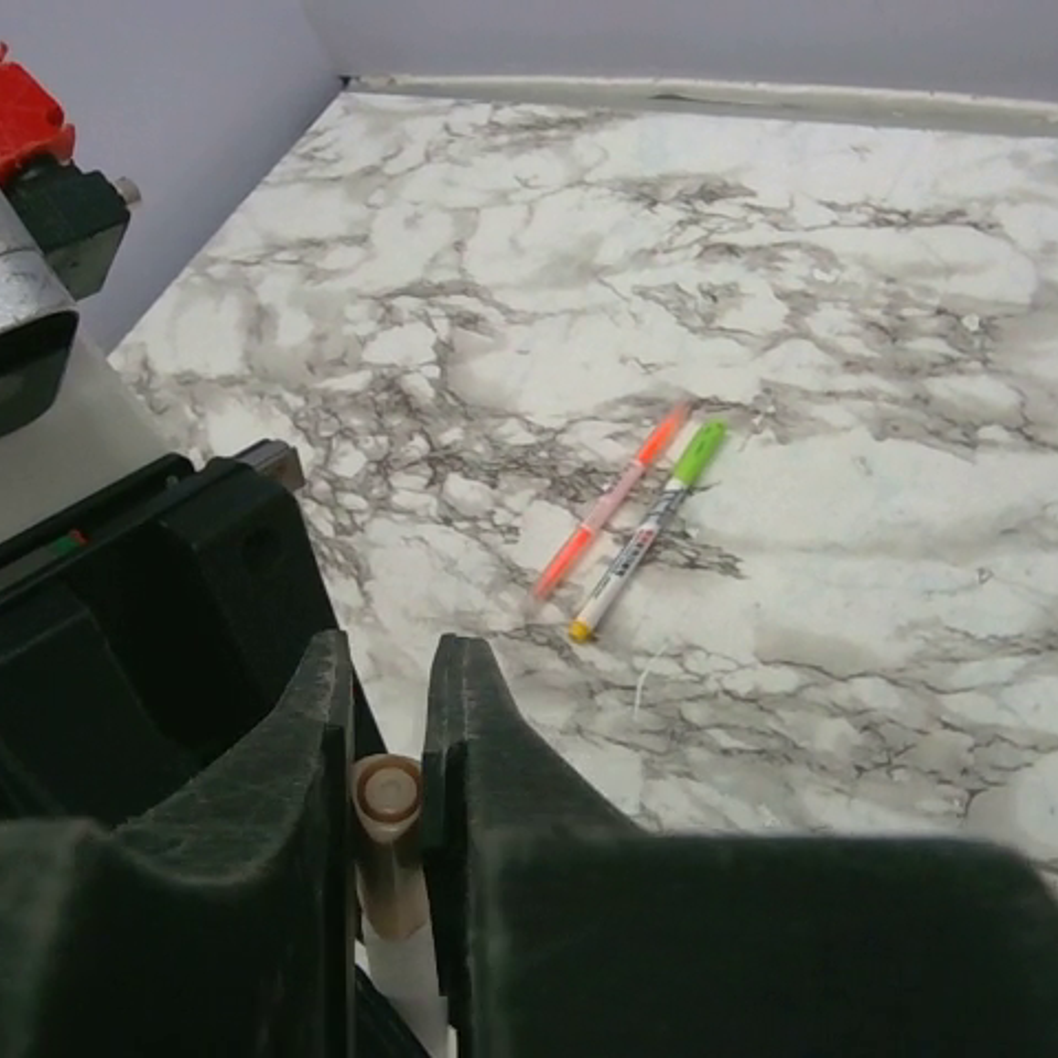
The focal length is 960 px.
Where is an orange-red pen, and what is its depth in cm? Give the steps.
Pixel: (662, 435)
Endpoints: (536, 595), (687, 403)
Apparent span = sqrt((687 - 536)^2 + (595 - 403)^2) = 244 px
Real span ≈ 13.8 cm
Distance from the camera = focal length * real span / apparent span = 960 * 13.8 / 244 = 54.3 cm
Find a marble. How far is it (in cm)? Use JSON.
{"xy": [992, 622], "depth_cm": 40.7}
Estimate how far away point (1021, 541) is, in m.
0.422
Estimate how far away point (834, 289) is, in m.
0.537
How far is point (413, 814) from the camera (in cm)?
8.0
